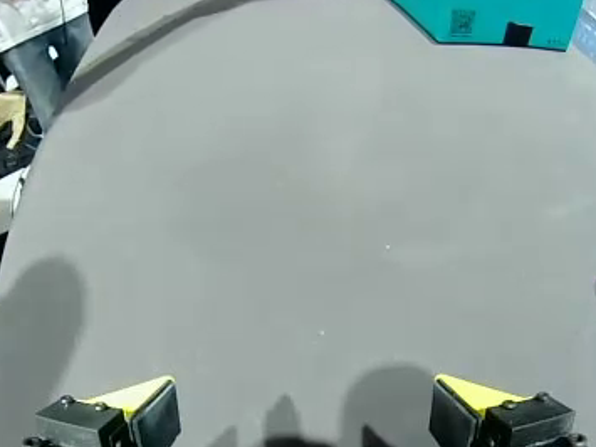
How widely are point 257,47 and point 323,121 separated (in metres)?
0.21

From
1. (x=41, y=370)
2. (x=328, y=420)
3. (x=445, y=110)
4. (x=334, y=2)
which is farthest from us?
(x=334, y=2)

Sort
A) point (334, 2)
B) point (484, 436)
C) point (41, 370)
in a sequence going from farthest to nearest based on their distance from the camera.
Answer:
point (334, 2), point (41, 370), point (484, 436)

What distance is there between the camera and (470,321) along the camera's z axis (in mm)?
239

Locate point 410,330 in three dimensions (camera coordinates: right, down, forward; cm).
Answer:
(8.2, 7.7, 24.2)

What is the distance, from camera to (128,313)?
0.27m

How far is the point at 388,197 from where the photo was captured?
0.31 metres

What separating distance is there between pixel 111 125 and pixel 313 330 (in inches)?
14.90

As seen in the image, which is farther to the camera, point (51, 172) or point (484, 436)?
point (51, 172)

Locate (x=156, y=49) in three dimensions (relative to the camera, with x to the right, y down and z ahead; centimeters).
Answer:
(-24.3, -30.7, 53.3)

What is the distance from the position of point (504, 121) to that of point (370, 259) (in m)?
0.26

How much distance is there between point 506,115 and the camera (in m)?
0.37

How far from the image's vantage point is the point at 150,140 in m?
0.39

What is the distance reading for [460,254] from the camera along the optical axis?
0.27 metres

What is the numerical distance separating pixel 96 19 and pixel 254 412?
9.482 ft

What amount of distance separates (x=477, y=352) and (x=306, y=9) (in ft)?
1.96

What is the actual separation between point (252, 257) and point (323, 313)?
0.245 ft

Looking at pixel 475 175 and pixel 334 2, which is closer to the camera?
pixel 475 175

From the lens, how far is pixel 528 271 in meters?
0.26

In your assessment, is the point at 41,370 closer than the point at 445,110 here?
Yes

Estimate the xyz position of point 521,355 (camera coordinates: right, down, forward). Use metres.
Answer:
(0.171, 0.096, 0.218)

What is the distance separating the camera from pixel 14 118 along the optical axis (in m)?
1.33

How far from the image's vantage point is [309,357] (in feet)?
0.78
